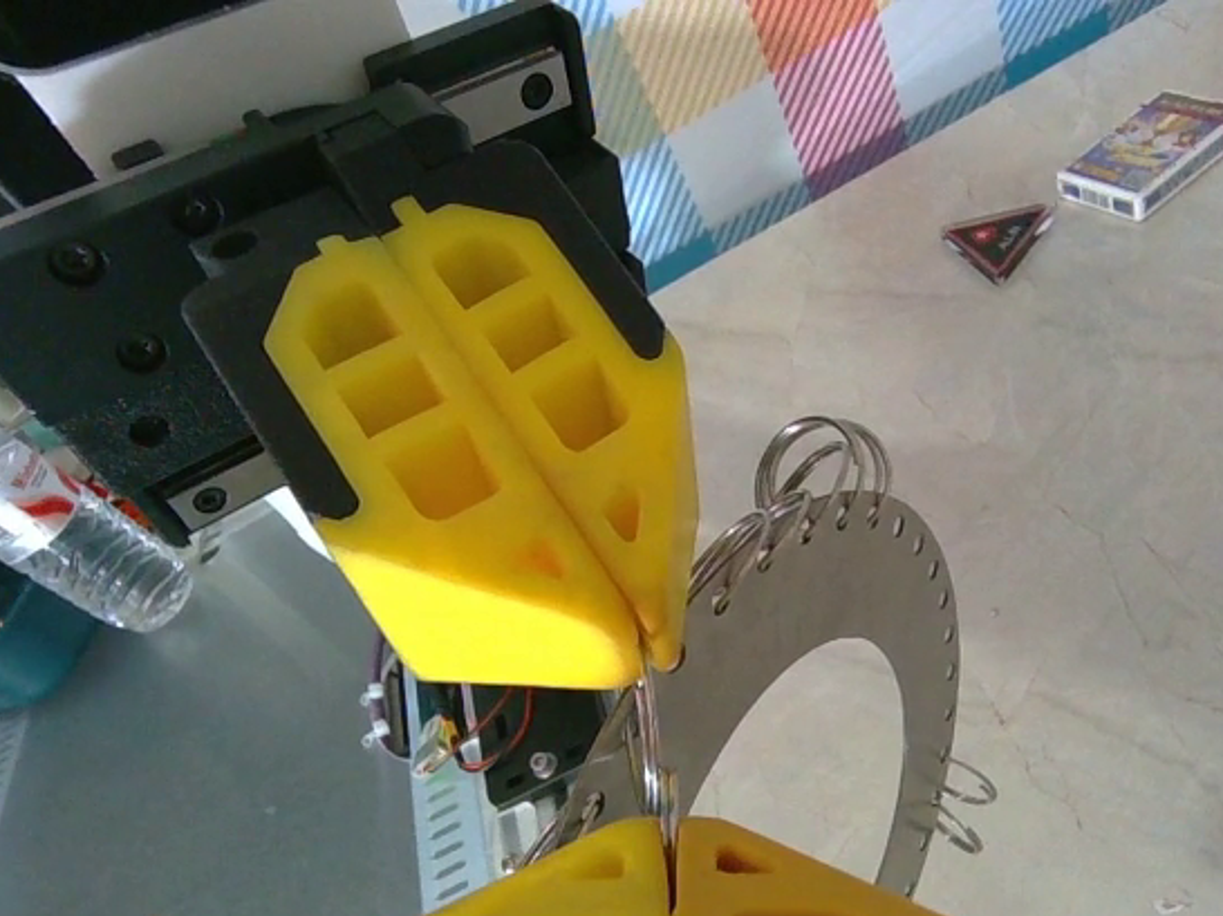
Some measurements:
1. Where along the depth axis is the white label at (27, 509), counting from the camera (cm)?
57.8 cm
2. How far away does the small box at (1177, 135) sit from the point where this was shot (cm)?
50.9 cm
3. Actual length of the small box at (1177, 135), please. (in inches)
3.7 in
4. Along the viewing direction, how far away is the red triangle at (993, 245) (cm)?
53.7 cm
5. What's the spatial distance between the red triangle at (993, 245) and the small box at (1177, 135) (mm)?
116 mm
